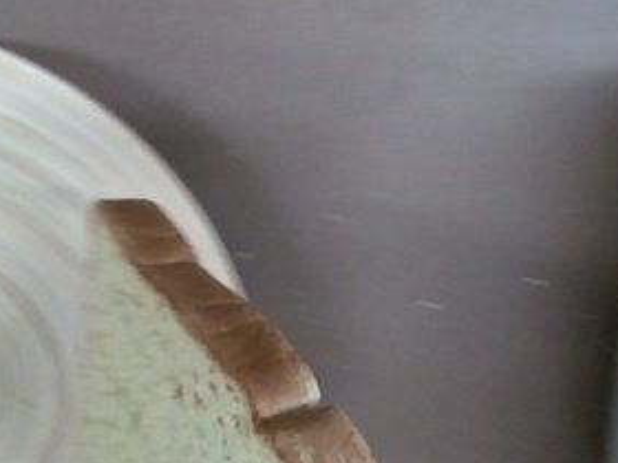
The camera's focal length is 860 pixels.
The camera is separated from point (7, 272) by 35.7cm.
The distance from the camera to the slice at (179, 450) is 18.4cm.
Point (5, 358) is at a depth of 36.7cm.
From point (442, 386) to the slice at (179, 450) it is 21.9cm.
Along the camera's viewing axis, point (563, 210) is 37.1cm out.
